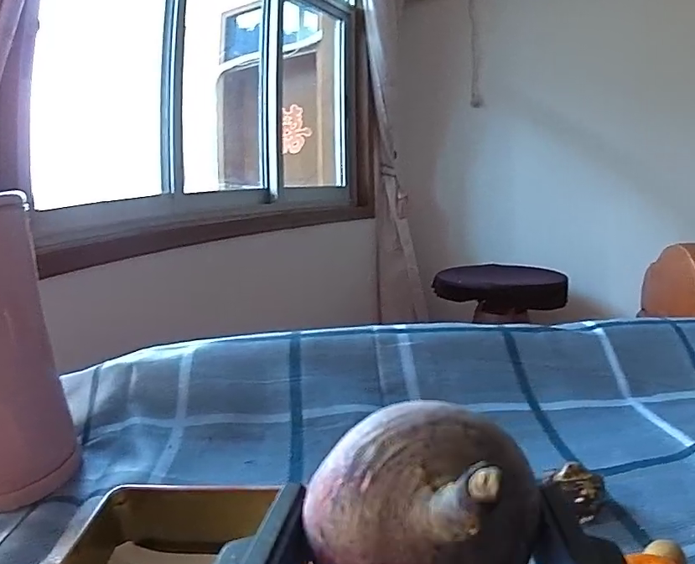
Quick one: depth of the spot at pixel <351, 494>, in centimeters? About 8.9 cm from the camera.
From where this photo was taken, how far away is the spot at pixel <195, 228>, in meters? Looks like 1.506 m.
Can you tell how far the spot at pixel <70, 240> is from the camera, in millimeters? Looks like 1166 mm.
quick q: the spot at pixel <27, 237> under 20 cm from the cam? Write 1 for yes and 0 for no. 0
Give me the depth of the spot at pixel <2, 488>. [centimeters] It's about 30.1 cm away.
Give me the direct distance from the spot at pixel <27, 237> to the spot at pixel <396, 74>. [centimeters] roughly 230.9 cm
